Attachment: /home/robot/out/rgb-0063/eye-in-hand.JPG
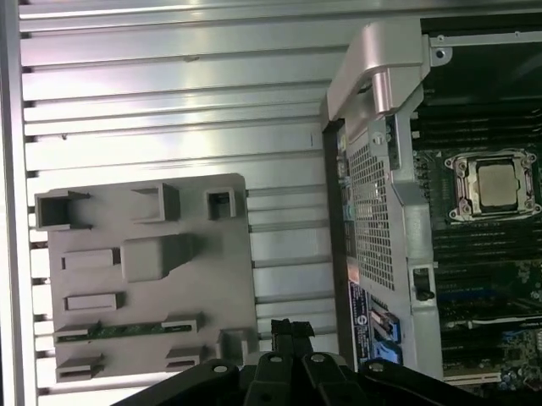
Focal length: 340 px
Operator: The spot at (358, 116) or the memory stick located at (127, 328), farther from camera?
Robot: the memory stick located at (127, 328)
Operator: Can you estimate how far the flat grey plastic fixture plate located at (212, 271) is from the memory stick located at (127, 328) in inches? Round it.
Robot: 4 inches
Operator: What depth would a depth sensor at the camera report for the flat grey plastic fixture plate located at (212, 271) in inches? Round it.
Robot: 14 inches
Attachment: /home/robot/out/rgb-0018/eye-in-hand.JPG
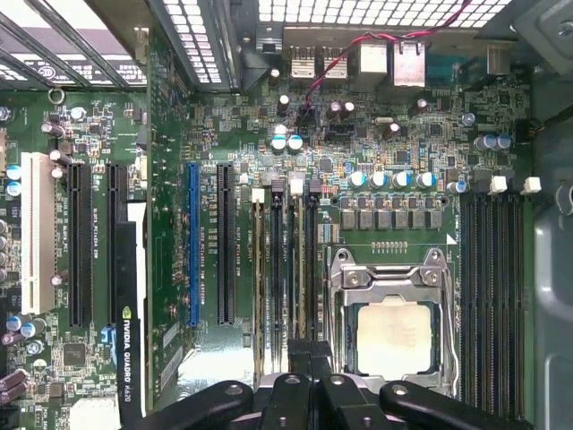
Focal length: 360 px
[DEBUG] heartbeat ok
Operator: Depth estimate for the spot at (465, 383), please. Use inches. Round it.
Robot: 8 inches
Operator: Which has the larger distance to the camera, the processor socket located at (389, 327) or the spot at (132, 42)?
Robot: the processor socket located at (389, 327)
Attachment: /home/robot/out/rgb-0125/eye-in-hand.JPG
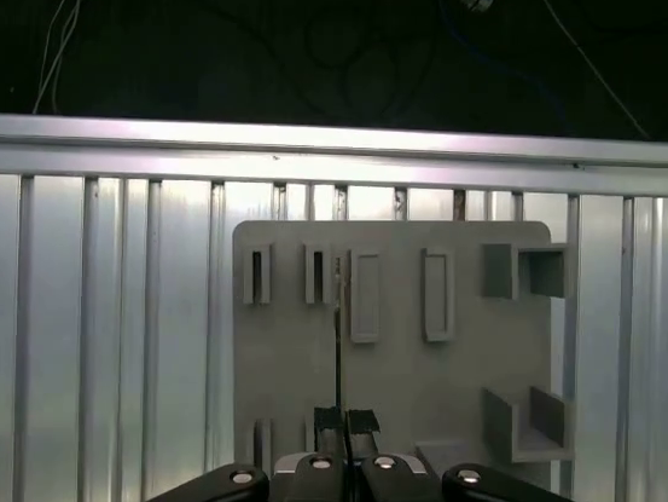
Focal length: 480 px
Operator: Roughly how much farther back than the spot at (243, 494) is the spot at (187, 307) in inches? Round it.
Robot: 8 inches
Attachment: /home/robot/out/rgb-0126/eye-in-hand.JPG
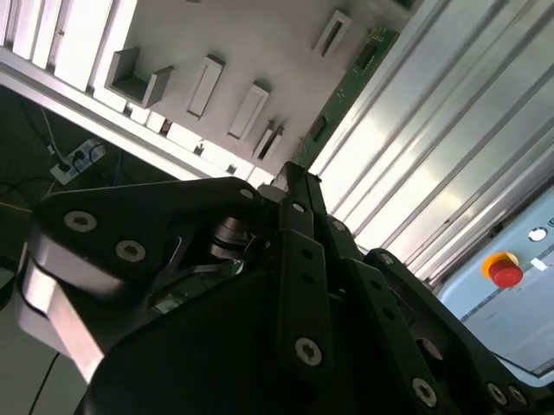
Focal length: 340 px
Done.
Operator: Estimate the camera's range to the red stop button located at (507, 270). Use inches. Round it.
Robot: 14 inches
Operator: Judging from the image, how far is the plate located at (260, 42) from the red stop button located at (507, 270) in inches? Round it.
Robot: 13 inches
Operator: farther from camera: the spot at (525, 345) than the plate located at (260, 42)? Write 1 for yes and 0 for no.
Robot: 1
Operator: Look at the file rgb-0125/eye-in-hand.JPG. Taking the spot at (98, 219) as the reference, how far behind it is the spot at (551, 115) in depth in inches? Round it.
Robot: 35 inches
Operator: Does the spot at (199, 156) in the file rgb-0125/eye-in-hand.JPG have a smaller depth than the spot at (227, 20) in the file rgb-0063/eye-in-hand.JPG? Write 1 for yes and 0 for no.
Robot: 1
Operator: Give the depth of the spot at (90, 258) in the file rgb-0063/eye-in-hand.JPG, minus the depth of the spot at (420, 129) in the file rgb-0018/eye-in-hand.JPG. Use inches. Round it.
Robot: 5 inches
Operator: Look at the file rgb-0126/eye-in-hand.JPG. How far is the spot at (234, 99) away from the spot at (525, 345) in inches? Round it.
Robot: 18 inches
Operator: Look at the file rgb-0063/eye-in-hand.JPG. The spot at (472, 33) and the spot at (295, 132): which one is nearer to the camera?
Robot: the spot at (472, 33)
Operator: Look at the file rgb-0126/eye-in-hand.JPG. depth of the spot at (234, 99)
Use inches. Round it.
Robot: 13 inches
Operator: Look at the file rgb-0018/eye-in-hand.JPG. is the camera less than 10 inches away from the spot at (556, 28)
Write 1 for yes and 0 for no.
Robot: 1
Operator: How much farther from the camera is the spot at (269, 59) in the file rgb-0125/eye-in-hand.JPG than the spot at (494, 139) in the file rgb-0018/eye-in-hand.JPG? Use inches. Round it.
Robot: 36 inches
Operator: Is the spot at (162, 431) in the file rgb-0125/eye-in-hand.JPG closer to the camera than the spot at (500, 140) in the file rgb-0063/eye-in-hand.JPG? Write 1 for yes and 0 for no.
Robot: 1
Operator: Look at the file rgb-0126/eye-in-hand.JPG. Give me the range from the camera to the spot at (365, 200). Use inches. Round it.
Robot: 15 inches
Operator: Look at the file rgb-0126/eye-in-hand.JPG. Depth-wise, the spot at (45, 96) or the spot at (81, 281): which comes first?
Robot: the spot at (81, 281)
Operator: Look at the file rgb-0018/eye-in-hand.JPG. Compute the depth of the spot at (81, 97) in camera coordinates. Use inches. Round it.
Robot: 8 inches
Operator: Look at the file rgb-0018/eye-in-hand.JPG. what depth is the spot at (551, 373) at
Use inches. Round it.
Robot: 8 inches
